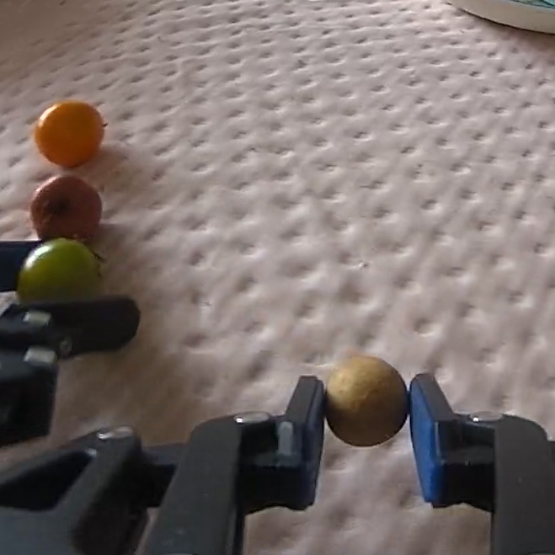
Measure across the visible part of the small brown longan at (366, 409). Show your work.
Actual size ~ 2.0 cm
Endpoints: (366, 354), (366, 447)
Size in the image = 447 - 354 = 93 px
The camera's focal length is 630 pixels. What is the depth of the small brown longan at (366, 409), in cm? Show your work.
Depth = focal length * actual size / size in the image = 630 * 2.0 / 93 = 13.5 cm
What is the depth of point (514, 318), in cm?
22.0
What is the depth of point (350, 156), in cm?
28.7
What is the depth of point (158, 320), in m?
0.214
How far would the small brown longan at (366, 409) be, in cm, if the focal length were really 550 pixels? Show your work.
Depth = focal length * actual size / size in the image = 550 * 2.0 / 93 = 11.8 cm
